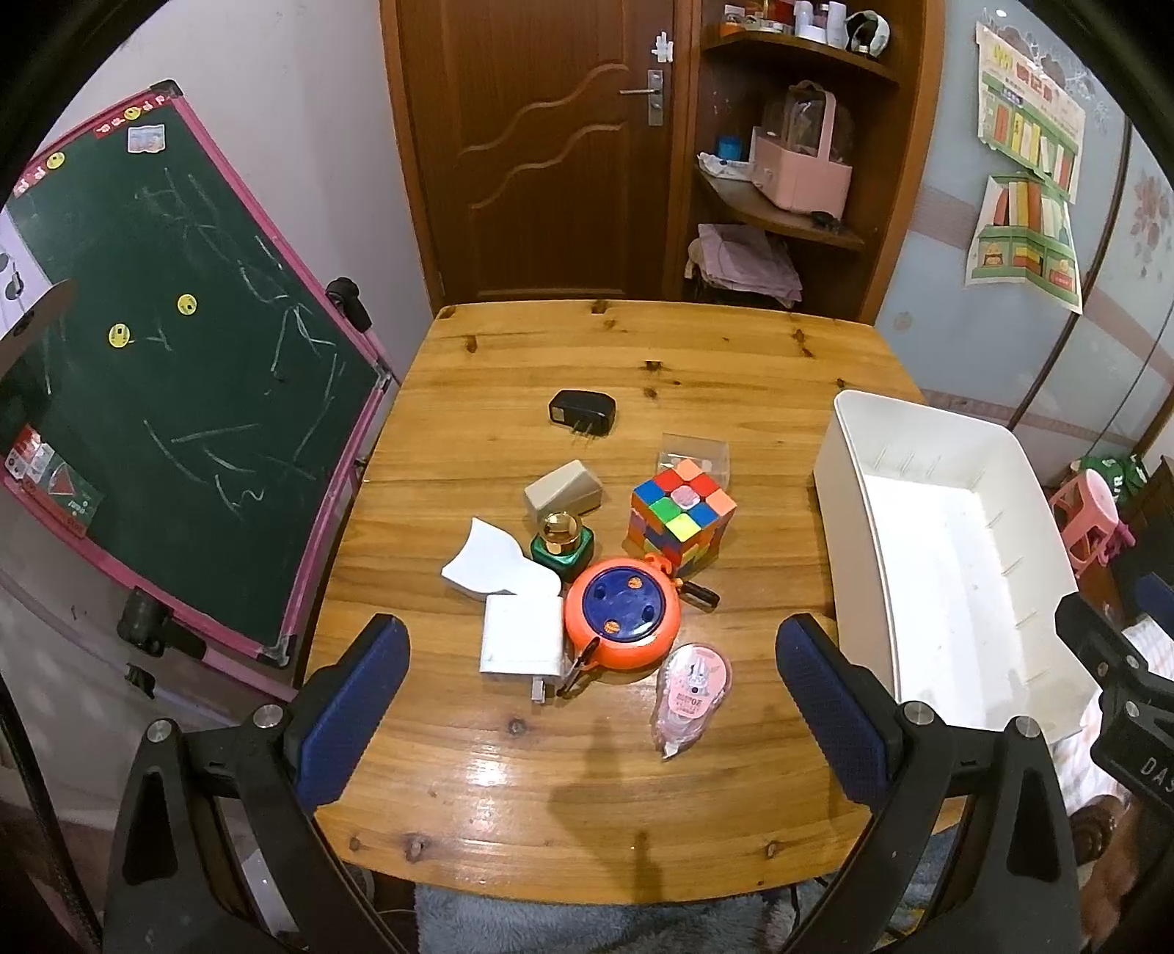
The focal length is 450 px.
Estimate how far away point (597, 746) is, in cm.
26.6
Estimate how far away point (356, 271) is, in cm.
101.2
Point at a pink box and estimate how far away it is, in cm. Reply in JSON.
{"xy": [797, 180], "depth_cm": 73.9}
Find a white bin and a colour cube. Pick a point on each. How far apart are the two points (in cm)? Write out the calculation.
White bin: pixel (952, 574), depth ≈ 32.1 cm
Colour cube: pixel (682, 511), depth ≈ 31.2 cm
Gap in the image plane ≈ 28.7 cm
Depth gap = 32.1 − 31.2 = 0.9 cm
Distance = √(gap in the image plane² + depth gap²) = √(28.7² + 0.9²) = 28.7 cm
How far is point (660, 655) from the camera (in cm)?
28.1
